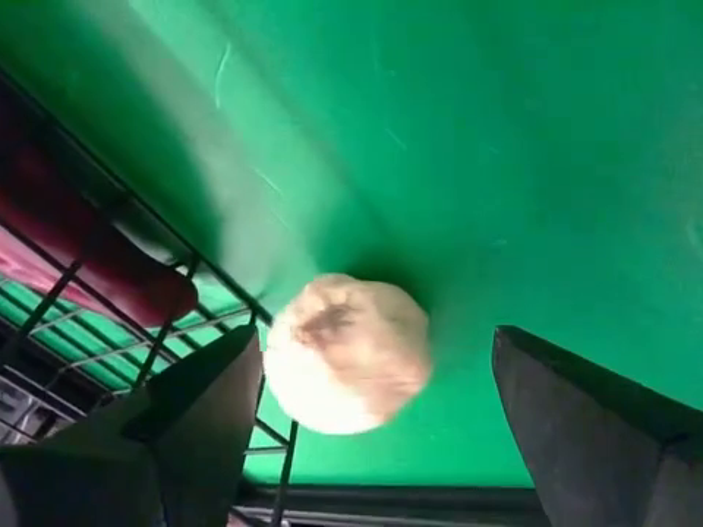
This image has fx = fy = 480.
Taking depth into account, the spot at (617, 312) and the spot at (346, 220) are 7.4 centimetres apart.
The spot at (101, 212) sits 12.9 centimetres from the camera.
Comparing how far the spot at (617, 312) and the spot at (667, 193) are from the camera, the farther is the spot at (617, 312).
